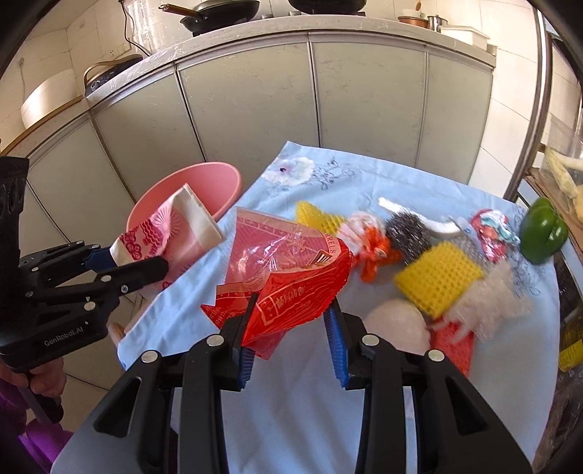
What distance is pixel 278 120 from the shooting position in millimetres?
634

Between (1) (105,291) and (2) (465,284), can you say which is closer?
(1) (105,291)

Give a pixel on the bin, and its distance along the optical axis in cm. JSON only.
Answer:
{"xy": [204, 182], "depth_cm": 43.2}

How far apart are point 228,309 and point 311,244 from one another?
62 mm

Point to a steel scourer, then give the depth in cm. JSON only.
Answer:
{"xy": [405, 230], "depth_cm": 19.6}

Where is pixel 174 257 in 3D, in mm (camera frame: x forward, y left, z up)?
(147, 86, -12)

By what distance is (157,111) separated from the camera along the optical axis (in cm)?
53.9

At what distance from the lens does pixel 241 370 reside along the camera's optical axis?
0.069m

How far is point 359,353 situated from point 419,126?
0.858m

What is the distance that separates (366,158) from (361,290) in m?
0.240

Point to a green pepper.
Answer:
(543, 233)

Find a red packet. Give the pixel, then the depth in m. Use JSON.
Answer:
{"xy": [452, 346], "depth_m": 0.134}

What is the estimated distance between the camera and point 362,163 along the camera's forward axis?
34.1 cm

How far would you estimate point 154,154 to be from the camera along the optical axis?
2.129ft

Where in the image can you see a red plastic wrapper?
(288, 270)

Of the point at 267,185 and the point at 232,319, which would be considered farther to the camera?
the point at 267,185

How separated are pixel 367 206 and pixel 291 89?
499 mm

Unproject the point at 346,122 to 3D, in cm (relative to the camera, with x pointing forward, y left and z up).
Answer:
(64.8, -17.6, 38.7)

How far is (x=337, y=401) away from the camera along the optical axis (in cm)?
14.5

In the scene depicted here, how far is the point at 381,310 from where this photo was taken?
0.498ft

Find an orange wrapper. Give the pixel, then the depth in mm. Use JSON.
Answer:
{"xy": [372, 252], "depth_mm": 196}

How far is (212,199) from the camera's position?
1.509 feet

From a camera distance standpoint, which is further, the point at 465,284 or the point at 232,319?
the point at 465,284
